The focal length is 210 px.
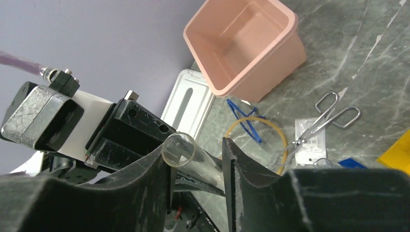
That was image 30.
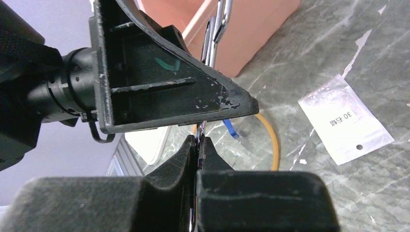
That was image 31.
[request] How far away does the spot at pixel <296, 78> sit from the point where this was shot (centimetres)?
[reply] around 29.9cm
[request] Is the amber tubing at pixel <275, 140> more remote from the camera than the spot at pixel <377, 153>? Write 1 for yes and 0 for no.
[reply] 1
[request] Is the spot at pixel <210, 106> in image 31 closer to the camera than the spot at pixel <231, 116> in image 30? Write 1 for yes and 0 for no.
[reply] 1
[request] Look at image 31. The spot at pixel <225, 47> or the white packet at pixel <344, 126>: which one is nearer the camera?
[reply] the white packet at pixel <344, 126>
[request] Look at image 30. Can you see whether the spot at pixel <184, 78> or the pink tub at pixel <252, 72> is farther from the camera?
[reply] the spot at pixel <184, 78>
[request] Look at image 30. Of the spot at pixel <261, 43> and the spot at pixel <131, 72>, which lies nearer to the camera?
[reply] the spot at pixel <261, 43>
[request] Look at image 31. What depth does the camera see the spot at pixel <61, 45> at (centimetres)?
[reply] around 51.2cm
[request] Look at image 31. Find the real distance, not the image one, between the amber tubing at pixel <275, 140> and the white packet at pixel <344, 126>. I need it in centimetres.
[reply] around 8.7cm
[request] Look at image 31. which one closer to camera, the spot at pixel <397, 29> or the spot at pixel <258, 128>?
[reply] the spot at pixel <397, 29>
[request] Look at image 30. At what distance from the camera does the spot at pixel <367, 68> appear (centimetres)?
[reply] around 39.5cm
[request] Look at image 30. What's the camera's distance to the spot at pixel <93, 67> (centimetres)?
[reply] around 61.4cm
